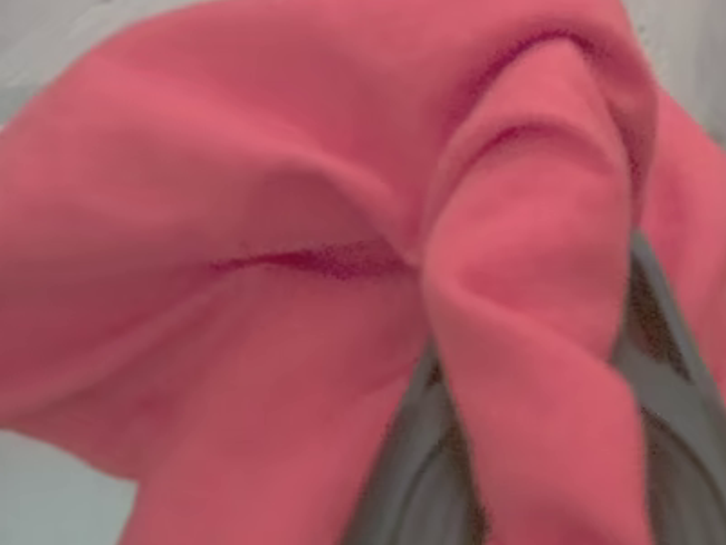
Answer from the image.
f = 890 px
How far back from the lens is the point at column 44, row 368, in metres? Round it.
~0.14 metres.
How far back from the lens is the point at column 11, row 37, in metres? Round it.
~0.93 metres.
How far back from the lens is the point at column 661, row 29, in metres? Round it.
~1.02 metres.
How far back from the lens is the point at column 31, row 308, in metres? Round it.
~0.13 metres.
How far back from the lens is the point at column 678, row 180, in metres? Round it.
~0.11 metres.
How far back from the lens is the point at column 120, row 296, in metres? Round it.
~0.13 metres.
